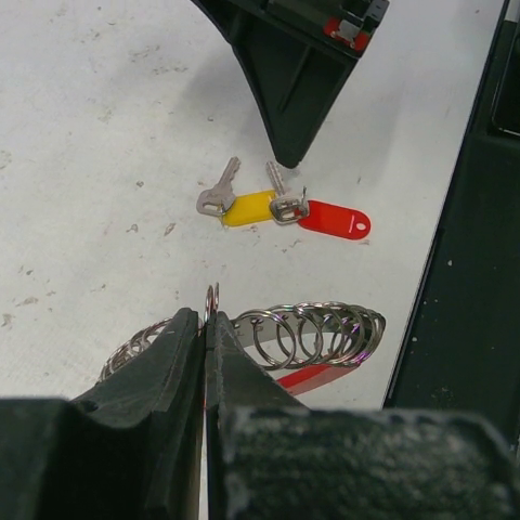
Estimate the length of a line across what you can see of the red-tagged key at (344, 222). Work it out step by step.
True size ≈ 3.9 cm
Edge pixels: (310, 214), (370, 228)
Size in the image = √((370 − 310)² + (228 − 214)²) = 62 px
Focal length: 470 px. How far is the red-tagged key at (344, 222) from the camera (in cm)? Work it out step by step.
Distance = focal length × true size / size in the image = 470 × 3.9 / 62 = 29.6 cm
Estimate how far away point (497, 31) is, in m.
0.391
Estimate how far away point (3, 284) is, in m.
0.291
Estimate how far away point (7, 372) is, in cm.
26.3
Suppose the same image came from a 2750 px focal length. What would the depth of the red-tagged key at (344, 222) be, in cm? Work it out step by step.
Distance = focal length × true size / size in the image = 2750 × 3.9 / 62 = 173.0 cm
